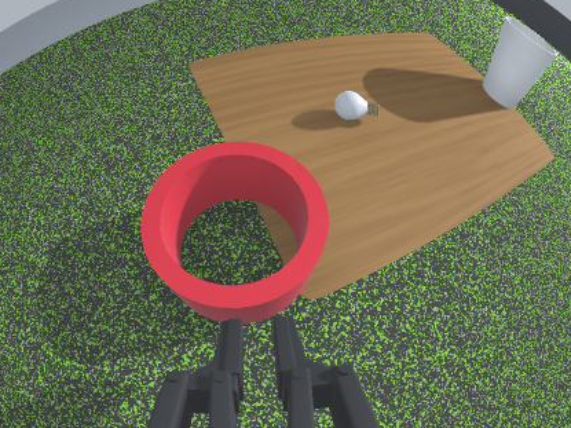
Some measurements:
distance the cup @ (516, 63) and the bulb @ (354, 106)
(in centimeters)
=> 25
distance the spot at (542, 149) and the spot at (522, 175)
(in centimeters)
=> 10
distance the spot at (541, 214) and the spot at (392, 388)
(in centimeters)
=> 24
